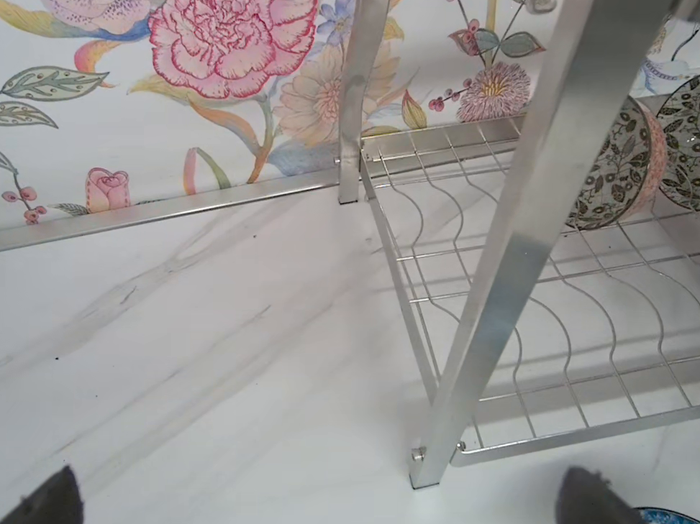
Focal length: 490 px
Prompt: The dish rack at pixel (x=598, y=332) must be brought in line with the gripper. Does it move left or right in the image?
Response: left

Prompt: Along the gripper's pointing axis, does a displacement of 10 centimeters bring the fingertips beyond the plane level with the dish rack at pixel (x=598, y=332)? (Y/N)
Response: N.

